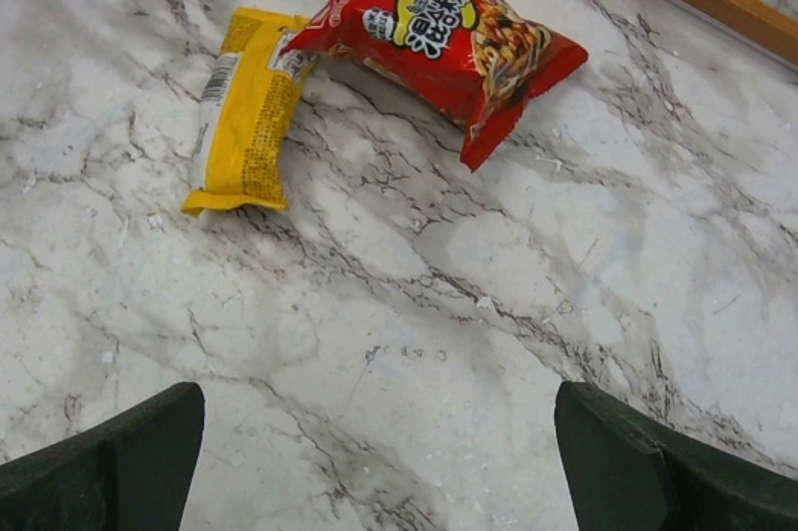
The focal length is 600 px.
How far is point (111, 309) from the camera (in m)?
0.301
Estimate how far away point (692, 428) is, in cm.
31.8
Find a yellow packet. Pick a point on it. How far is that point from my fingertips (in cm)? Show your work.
Where the fingertips would meet: at (379, 393), depth ~ 14.9 cm
Yellow packet: at (248, 99), depth ~ 29.3 cm
Ahead = object depth - fingertip depth = 29.3 - 14.9 = 14.4 cm
Right of the fingertips ~ -7.0 cm
Down from the fingertips ~ -12.6 cm
Total distance = sqrt(ahead**2 + right**2 + down**2) = sqrt(14.4**2 + (-7.0)**2 + (-12.6)**2) = 20.4 cm
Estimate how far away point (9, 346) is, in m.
0.294
